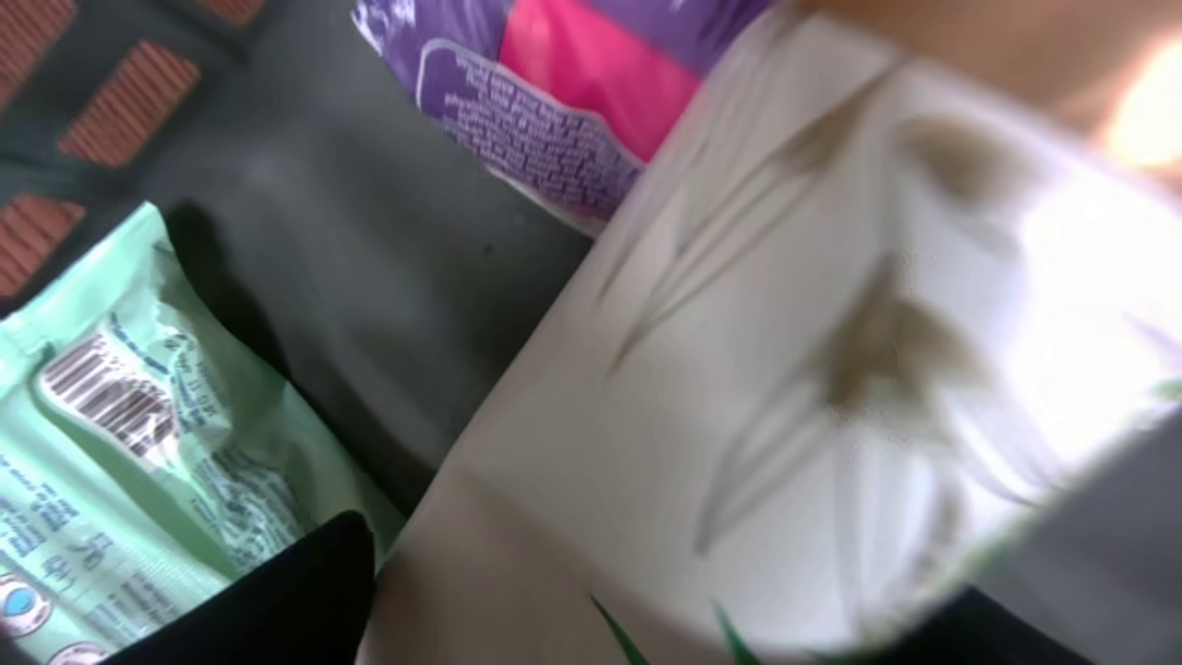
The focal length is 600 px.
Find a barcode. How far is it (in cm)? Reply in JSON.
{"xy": [104, 388], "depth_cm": 11.2}
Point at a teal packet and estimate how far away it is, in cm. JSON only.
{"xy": [178, 468], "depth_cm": 11.4}
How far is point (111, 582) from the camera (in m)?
0.117
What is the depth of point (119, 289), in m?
0.111
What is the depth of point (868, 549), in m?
0.062
